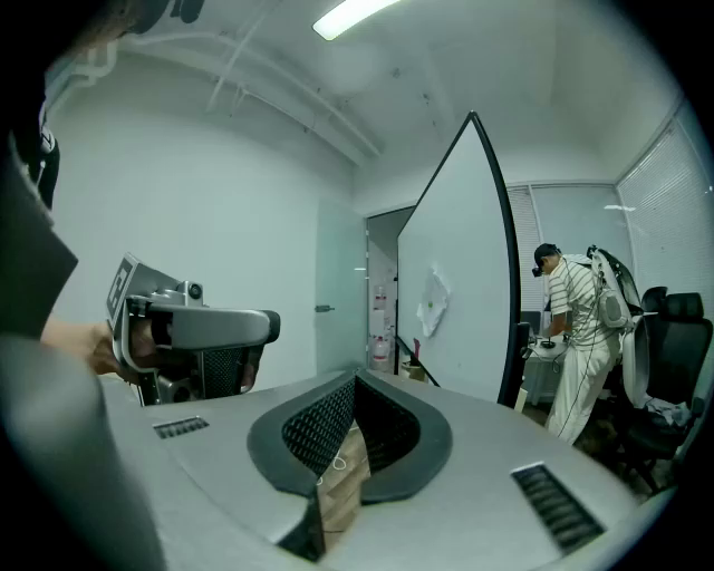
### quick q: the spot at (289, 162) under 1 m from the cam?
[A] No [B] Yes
[A] No

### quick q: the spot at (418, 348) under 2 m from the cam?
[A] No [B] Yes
[B] Yes

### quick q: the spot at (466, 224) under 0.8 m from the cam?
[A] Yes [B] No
[A] Yes

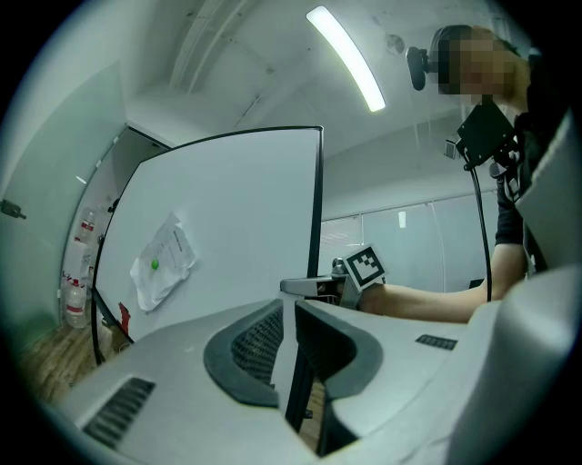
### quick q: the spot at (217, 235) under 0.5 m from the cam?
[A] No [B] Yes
[B] Yes

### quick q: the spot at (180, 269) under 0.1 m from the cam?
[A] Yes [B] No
[B] No

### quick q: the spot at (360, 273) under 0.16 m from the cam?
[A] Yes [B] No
[B] No

